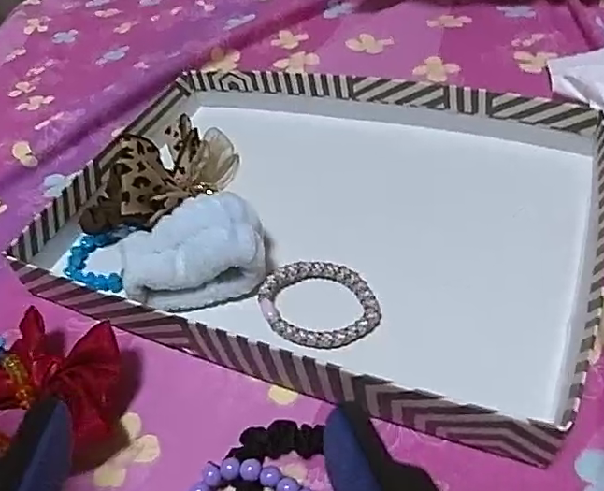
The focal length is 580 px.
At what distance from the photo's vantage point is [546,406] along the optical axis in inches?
9.32

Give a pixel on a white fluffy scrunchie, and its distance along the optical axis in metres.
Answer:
(200, 247), 0.299 metres

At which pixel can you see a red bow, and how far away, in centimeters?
(69, 368), 27.3 centimeters

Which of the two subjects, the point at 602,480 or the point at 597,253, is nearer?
the point at 602,480

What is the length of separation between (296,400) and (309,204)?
13.9cm

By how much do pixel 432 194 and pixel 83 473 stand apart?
25.4 centimetres

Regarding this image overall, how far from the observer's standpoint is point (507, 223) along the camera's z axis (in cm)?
32.0

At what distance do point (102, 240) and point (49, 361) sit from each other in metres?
0.11

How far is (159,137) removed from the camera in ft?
1.44

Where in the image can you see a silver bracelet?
(317,303)

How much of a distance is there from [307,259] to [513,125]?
0.560 feet

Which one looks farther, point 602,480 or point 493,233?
point 493,233

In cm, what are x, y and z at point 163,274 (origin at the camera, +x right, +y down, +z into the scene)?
(-7.4, 1.5, 29.9)

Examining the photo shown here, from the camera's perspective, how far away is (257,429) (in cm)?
24.4

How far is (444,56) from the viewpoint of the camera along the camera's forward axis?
0.48 meters

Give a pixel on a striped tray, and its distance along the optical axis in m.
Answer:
(294, 368), 0.246 m

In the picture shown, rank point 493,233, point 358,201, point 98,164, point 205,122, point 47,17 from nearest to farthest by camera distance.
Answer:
point 493,233 → point 358,201 → point 98,164 → point 205,122 → point 47,17

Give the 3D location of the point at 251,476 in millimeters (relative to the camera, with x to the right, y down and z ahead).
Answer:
(-19, 95, 223)

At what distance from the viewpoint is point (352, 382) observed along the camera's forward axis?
231 millimetres

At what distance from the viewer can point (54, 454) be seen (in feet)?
0.33

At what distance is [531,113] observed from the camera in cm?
35.1
